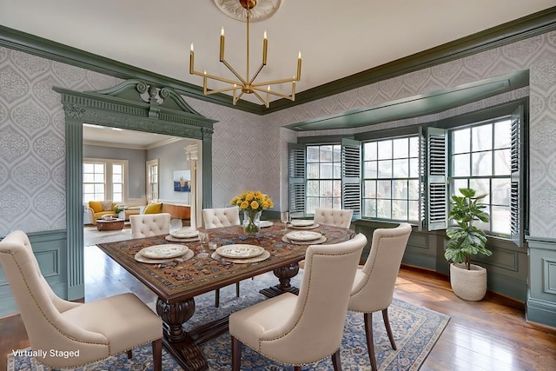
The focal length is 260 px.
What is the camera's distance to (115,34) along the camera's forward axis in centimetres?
259

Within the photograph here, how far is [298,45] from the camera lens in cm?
278

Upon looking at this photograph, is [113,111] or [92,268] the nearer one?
[113,111]

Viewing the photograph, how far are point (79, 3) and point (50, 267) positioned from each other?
8.49 feet

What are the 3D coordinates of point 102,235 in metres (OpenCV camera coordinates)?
(-4.53, 1.27, 6.82)

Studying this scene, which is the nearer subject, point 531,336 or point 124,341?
point 124,341

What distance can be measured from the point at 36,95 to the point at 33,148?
1.80ft

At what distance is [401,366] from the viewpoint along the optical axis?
183 cm

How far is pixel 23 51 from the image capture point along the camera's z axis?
2.65 meters

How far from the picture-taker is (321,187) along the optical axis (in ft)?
15.9

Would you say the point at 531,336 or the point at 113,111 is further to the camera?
the point at 113,111

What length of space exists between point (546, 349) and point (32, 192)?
4.73m

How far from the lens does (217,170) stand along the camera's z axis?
4.26 m

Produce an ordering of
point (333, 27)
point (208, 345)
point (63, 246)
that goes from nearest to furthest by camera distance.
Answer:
point (208, 345), point (333, 27), point (63, 246)

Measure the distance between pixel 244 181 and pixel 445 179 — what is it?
10.0ft

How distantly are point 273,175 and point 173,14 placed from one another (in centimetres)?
287

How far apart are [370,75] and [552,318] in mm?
3035

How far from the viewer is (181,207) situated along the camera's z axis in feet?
26.0

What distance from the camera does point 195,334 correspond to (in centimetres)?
205

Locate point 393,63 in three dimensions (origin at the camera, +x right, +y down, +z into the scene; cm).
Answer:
(137, -145, 316)

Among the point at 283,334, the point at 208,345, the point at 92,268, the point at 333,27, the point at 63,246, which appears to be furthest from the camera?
the point at 92,268

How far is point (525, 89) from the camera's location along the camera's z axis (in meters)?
2.82

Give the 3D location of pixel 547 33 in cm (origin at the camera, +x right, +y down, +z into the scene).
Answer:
(235, -132, 231)
